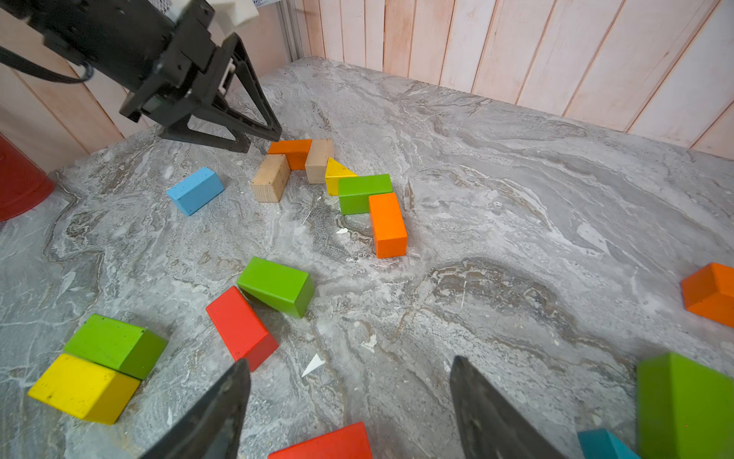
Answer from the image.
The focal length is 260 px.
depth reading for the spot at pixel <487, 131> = 39cm
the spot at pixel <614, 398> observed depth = 17cm
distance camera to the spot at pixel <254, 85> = 21cm
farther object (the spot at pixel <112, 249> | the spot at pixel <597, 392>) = the spot at pixel <112, 249>
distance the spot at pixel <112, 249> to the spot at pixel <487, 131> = 52cm
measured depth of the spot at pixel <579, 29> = 35cm
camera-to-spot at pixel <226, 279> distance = 27cm
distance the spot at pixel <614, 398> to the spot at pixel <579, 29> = 42cm
